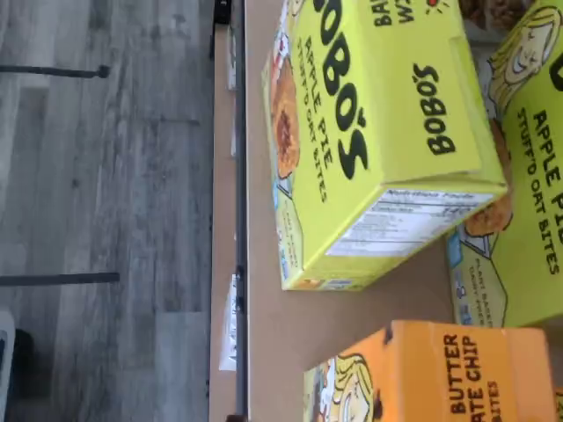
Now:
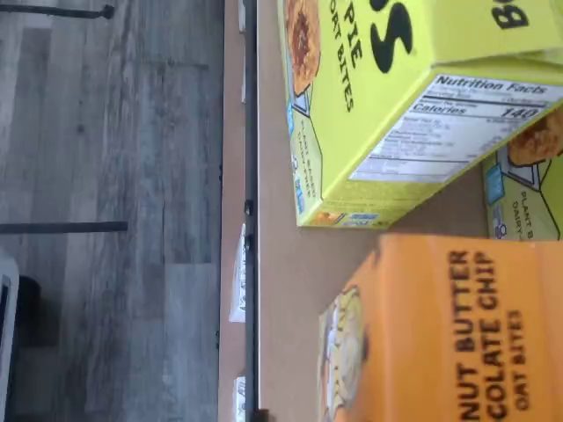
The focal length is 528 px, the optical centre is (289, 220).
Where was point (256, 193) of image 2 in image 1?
[246, 260]
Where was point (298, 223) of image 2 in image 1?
[283, 287]
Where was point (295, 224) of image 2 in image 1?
[280, 288]
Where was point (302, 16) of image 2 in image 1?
[284, 115]
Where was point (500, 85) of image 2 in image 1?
[436, 194]
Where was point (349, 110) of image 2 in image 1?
[323, 201]
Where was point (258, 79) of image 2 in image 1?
[247, 159]
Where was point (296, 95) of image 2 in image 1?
[280, 177]
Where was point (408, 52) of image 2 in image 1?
[365, 168]
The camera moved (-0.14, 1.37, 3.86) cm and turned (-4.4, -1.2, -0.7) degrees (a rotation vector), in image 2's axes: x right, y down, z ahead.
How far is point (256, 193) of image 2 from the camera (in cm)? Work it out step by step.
Same point in image 1: (246, 260)
Lens distortion: small
Without the rotation = (246, 260) rotated by (4.4, 1.2, 0.7) degrees = (257, 219)
Shift in y = 219 - 193 = 26 px
Pixels from centre = 219 - 220 = -1 px
Depth = (focal length * move down - pixels from centre * move ahead) / shift = (528 * 1.37 - (-1) * 3.86) / 26 = (723.36 - (-3.86)) / 26 = 727.22 / 26 = 28.0 cm
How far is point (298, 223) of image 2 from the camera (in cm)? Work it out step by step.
Same point in image 1: (283, 287)
Lens distortion: small
Without the rotation = (283, 287) rotated by (4.4, 1.2, 0.7) degrees = (294, 246)
Shift in y = 246 - 223 = 23 px
Pixels from centre = 246 - 220 = 26 px
Depth = (focal length * move down - pixels from centre * move ahead) / shift = (528 * 1.37 - 26 * 3.86) / 23 = (723.36 - 100.36) / 23 = 623 / 23 = 27.1 cm
